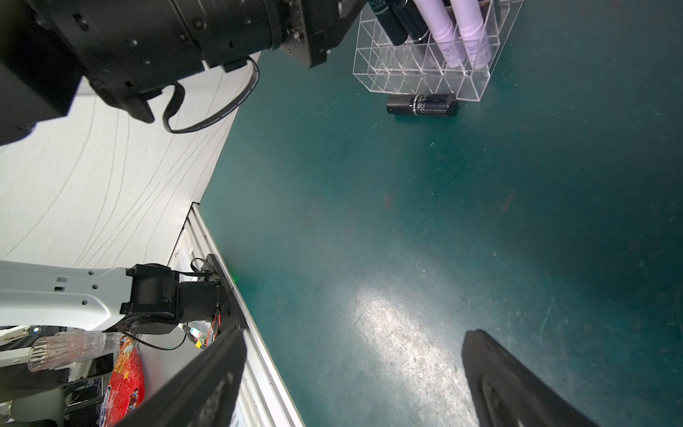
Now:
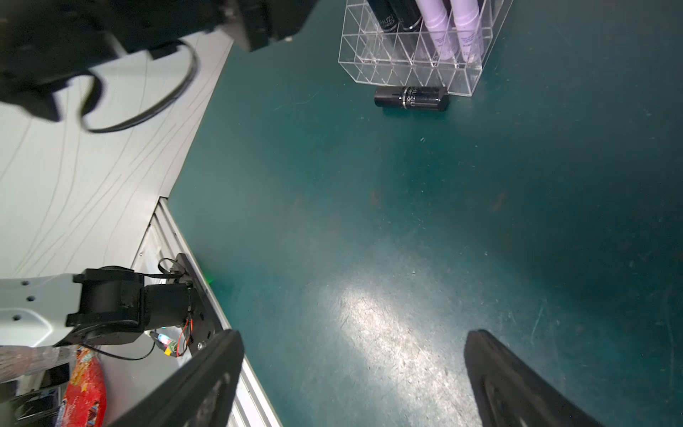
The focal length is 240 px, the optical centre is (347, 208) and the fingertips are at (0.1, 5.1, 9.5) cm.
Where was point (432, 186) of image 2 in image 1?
[441, 189]
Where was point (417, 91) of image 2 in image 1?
[426, 98]
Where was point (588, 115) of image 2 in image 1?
[596, 116]
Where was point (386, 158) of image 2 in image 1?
[398, 163]
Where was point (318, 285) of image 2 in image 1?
[334, 284]
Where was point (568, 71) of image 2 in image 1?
[575, 74]
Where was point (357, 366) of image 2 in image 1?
[370, 361]
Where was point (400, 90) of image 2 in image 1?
[410, 98]
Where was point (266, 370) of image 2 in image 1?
[286, 364]
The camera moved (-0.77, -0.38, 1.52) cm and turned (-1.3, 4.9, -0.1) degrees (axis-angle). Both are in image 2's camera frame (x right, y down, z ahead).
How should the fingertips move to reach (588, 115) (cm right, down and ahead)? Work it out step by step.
In image 1: (596, 116)
Lens distortion: small
Corrected for the turn = (596, 116) rotated by (1.3, -4.9, 0.1) degrees = (559, 118)
Shift in x = 559 - 588 = -29 px
Pixels from centre = 559 - 347 = 212 px
Depth = (focal length * move right - pixels from centre * move ahead) / shift = (240 * (-0.77) - 212 * 1.52) / (-29) = (-184.8 - 322.24) / (-29) = -507.04 / (-29) = 17.5 cm
Right of the camera ≈ 17.6 cm
Down from the camera ≈ -6.3 cm
Offset = (right, down, depth) - fingertips = (17.6, -6.3, 17.5) - (0.1, 5.1, 9.5) = (17.5, -11.4, 8.0) cm
Between the fingers? no
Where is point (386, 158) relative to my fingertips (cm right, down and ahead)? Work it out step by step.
In image 1: (398, 163)
Lens distortion: small
Corrected for the turn = (398, 163) rotated by (1.3, -4.9, 0.1) degrees = (377, 158)
Shift in x = 377 - 386 = -9 px, too small to triangulate
Depth by eye ≈ 26.3 cm
Right of the camera ≈ 4.2 cm
Down from the camera ≈ -5.1 cm
Offset = (right, down, depth) - fingertips = (4.2, -5.1, 26.3) - (0.1, 5.1, 9.5) = (4.1, -10.2, 16.8) cm
Between the fingers? no
